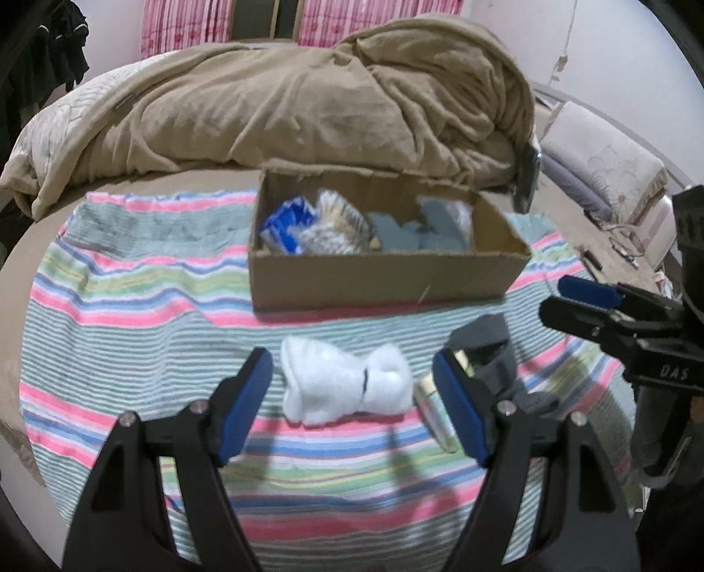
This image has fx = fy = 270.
Give an estimate of the distance between the spot at (140, 258) and the spot at (392, 419). In m, please.
Answer:
0.299
How distant is the spot at (373, 155) from the spot at (501, 206)? In m, please.
Answer:
0.330
What distance separates the cardboard box seen at (374, 281) from the camera? In m, please. If something is missing from the image, reply 'None'.
Answer:
0.202
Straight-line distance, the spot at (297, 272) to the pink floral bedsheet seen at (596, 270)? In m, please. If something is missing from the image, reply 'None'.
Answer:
None
